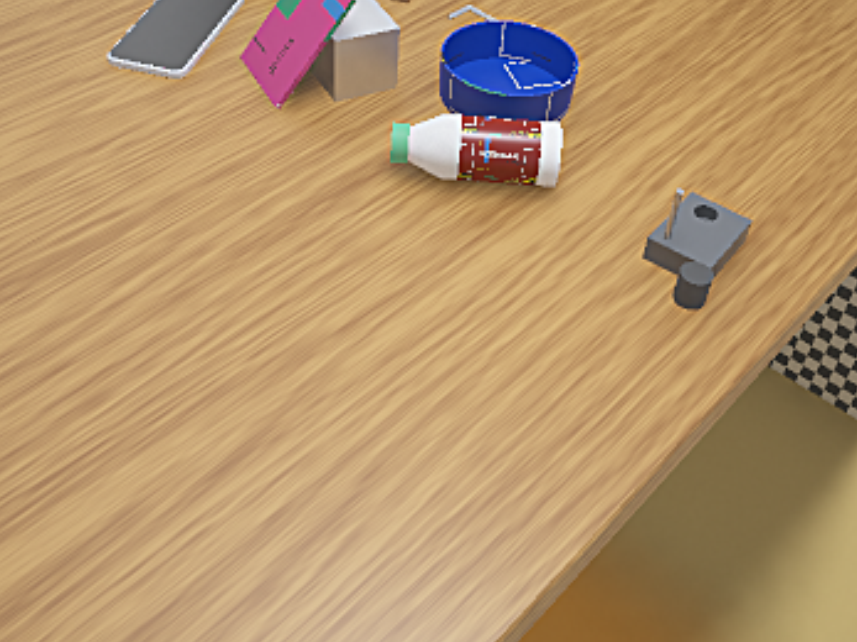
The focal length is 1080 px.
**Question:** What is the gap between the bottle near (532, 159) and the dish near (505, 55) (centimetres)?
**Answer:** 3.1

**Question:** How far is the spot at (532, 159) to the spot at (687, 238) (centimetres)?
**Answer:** 12.8

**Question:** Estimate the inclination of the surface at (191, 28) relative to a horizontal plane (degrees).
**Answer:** 0

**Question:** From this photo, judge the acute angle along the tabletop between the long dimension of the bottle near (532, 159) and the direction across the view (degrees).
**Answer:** 2

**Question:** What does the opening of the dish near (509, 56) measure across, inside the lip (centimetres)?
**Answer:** 11.1

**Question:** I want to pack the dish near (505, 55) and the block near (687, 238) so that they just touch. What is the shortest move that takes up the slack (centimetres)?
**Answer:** 13.8

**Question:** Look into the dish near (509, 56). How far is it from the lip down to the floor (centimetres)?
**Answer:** 3.6

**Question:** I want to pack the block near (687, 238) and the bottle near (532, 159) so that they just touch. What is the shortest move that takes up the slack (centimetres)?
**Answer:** 8.5

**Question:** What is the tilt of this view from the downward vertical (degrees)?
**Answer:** 44

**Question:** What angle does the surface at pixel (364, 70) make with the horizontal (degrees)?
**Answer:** 90

